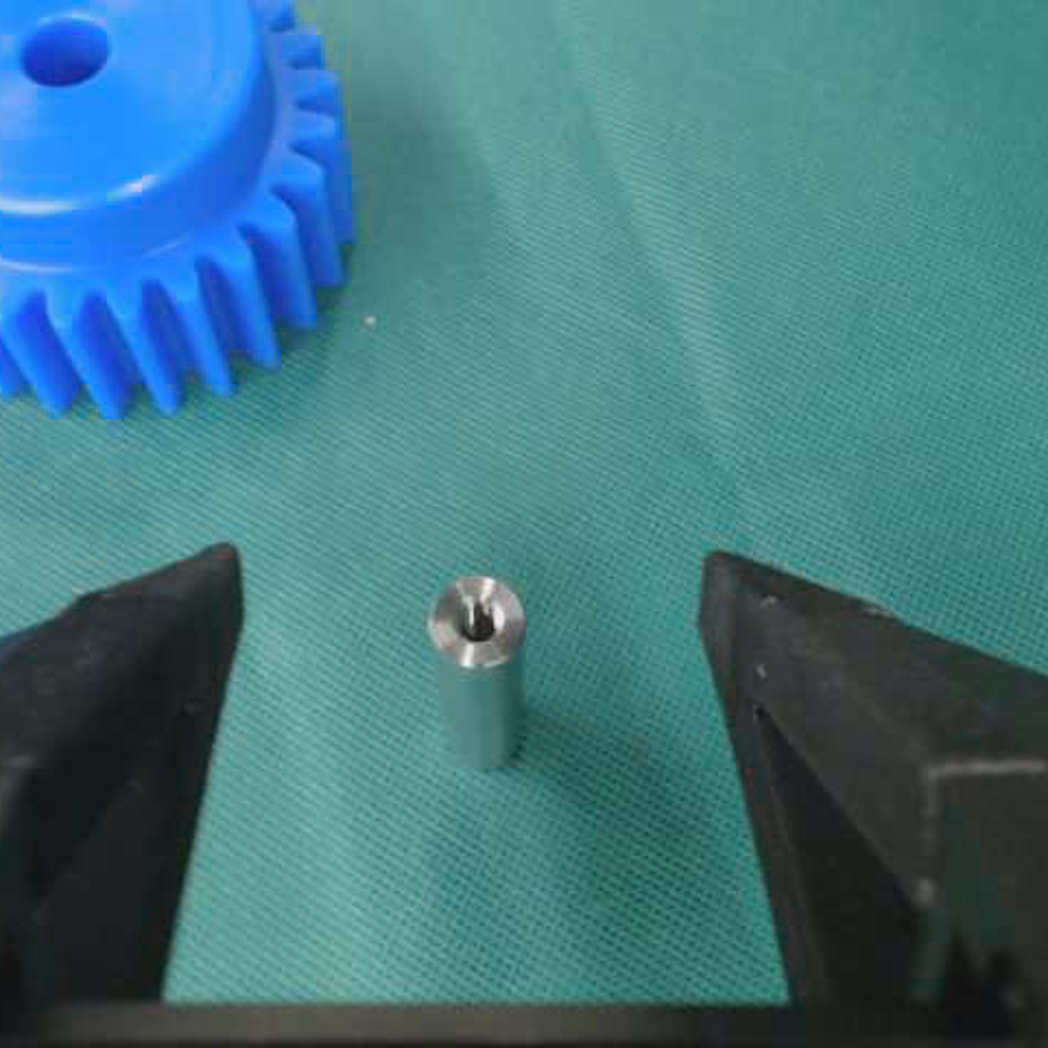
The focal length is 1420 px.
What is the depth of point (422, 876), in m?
0.205
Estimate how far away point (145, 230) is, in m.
0.209
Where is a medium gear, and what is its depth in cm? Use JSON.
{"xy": [99, 195], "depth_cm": 20.2}
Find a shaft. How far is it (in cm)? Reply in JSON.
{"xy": [479, 667], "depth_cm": 16.9}
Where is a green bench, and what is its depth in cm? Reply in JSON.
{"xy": [843, 284], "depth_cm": 24.6}
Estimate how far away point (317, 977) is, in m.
0.199
